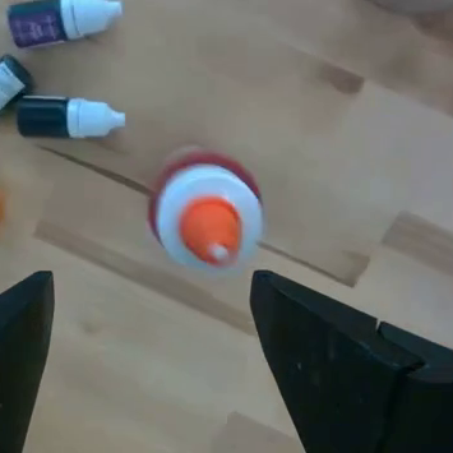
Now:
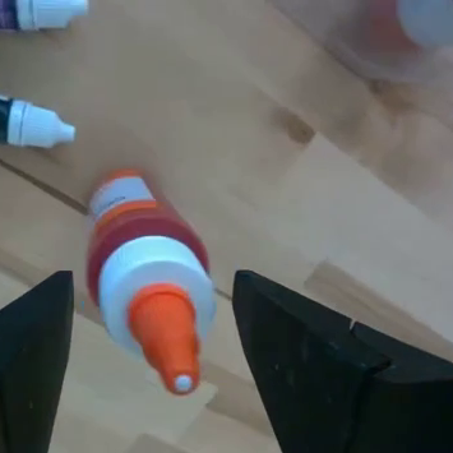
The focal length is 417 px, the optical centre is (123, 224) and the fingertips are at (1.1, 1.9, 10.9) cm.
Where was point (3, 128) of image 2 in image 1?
[63, 124]
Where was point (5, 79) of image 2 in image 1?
[64, 84]
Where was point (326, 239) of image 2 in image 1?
[398, 188]
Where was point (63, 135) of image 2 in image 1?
[115, 122]
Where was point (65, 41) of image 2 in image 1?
[108, 42]
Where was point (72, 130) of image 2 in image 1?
[122, 117]
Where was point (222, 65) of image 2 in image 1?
[256, 34]
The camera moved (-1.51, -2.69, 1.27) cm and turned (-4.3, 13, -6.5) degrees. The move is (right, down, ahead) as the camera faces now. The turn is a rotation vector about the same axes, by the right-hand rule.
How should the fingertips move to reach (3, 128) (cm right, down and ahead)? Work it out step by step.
Match in image 1: (63, 124)
Lens distortion: small
With the camera's turn undone = (63, 124) rotated by (4.3, -13, 6.5) degrees = (-26, 71)
Disparity in y = 71 - 128 = -57 px
Pixels from centre = 71 - 224 = -153 px
Depth = (focal length * move down - pixels from centre * move ahead) / disparity = (417 * (-2.69) - (-153) * 1.27) / (-57) = (-1121.73 - (-194.31)) / (-57) = -927.42 / (-57) = 16.3 cm
Right of the camera = (x - centre x) * depth / focal length = (3 - 123) * 16.3 / 417 = -4.7 cm
Down from the camera = (y - centre y) * depth / focal length = (128 - 224) * 16.3 / 417 = -3.8 cm
Offset = (right, down, depth) - fingertips = (-4.7, -3.8, 16.3) - (1.1, 1.9, 10.9) = (-5.8, -5.7, 5.4) cm
Between the fingers? no
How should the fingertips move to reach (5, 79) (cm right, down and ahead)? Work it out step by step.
Match in image 1: (64, 84)
Lens distortion: small
With the camera's turn undone = (64, 84) rotated by (4.3, -13, 6.5) degrees = (-21, 27)
Disparity in y = 27 - 79 = -52 px
Pixels from centre = 27 - 224 = -197 px
Depth = (focal length * move down - pixels from centre * move ahead) / disparity = (417 * (-2.69) - (-197) * 1.27) / (-52) = (-1121.73 - (-250.19)) / (-52) = -871.54 / (-52) = 16.8 cm
Right of the camera = (x - centre x) * depth / focal length = (5 - 123) * 16.8 / 417 = -4.8 cm
Down from the camera = (y - centre y) * depth / focal length = (79 - 224) * 16.8 / 417 = -5.8 cm
Offset = (right, down, depth) - fingertips = (-4.8, -5.8, 16.8) - (1.1, 1.9, 10.9) = (-5.9, -7.7, 5.9) cm
Between the fingers? no
